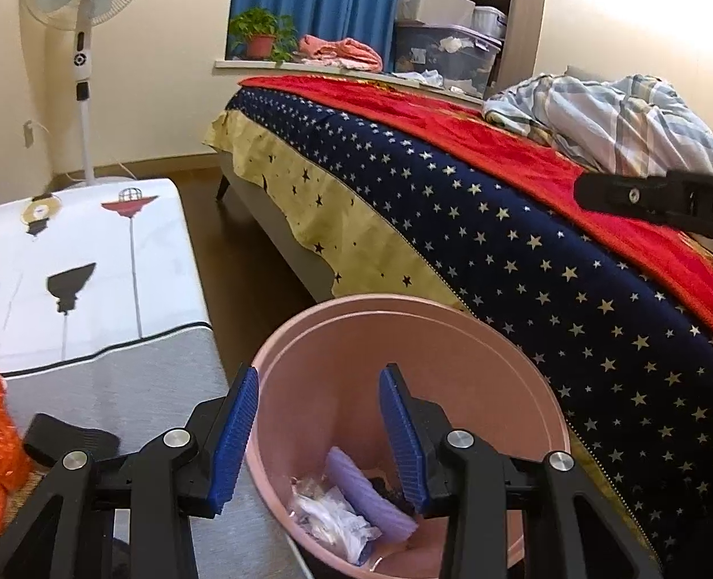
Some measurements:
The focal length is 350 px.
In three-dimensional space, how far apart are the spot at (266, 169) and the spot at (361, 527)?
Straight line: 67.9 cm.

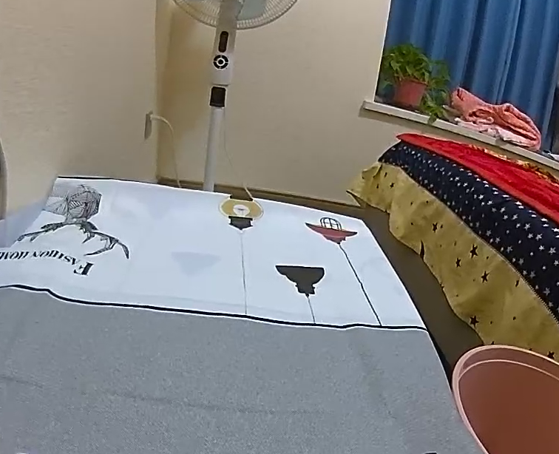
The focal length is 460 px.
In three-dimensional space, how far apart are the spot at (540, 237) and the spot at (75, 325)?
Straight line: 61.1 cm.

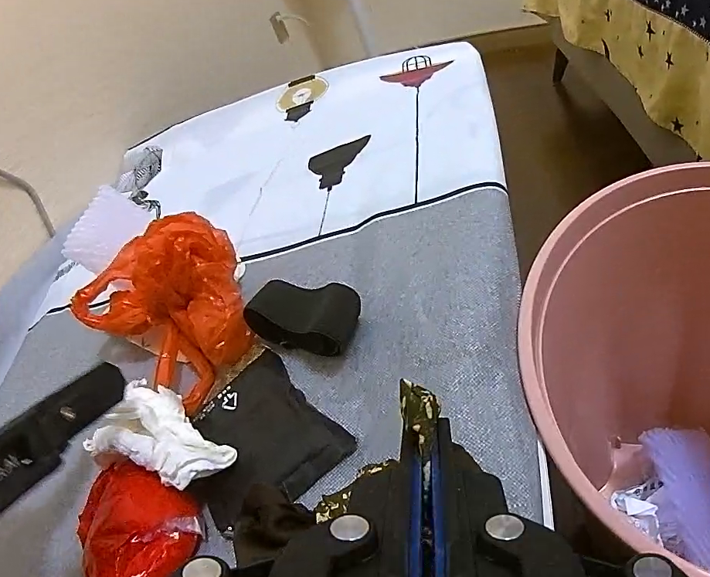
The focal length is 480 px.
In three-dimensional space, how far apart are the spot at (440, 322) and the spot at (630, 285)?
Straight line: 14.4 cm.

